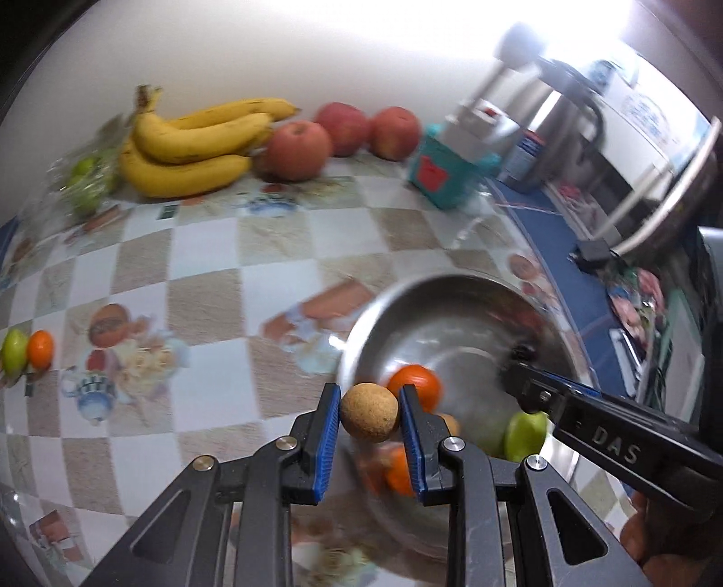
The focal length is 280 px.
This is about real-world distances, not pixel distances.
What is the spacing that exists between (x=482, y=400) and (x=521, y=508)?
0.17m

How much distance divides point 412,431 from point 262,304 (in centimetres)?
15.8

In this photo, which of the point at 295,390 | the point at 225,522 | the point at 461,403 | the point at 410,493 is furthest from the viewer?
the point at 461,403

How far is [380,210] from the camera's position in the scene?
0.923 feet

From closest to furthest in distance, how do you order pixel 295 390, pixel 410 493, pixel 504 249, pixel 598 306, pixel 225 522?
pixel 225 522 → pixel 410 493 → pixel 295 390 → pixel 504 249 → pixel 598 306

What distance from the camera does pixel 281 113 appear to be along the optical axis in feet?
0.81

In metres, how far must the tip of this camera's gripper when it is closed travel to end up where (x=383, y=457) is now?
0.08

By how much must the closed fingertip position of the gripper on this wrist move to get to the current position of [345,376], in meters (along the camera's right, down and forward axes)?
(-0.012, 0.001, 0.034)

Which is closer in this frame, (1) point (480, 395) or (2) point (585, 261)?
(1) point (480, 395)

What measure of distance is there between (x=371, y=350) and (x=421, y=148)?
0.25 meters

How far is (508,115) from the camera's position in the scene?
329mm

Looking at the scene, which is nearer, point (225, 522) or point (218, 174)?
point (225, 522)

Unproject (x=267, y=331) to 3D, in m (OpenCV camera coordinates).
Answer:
(-0.073, 0.010, 0.197)

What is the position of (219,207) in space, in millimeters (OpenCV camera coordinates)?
(-147, -111, 234)

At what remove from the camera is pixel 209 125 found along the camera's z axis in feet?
0.71

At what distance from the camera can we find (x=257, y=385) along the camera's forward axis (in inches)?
7.03

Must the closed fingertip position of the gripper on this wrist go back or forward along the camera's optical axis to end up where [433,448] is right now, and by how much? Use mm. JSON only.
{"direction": "back", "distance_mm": 51}

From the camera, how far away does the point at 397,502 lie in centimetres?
15.4

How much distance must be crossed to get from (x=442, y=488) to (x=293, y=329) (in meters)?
0.16

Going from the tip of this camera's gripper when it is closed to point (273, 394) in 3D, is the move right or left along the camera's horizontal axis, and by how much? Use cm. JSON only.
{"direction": "left", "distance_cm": 6.4}

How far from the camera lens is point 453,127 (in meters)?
0.21

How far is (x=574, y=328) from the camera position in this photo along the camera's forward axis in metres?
0.29

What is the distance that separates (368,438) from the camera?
10.7 centimetres

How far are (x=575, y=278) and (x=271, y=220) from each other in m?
0.43

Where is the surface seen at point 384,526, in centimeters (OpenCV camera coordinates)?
(1.1, 12.2, 12.8)

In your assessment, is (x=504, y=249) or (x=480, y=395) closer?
(x=480, y=395)

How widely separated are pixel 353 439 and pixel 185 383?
0.409 ft
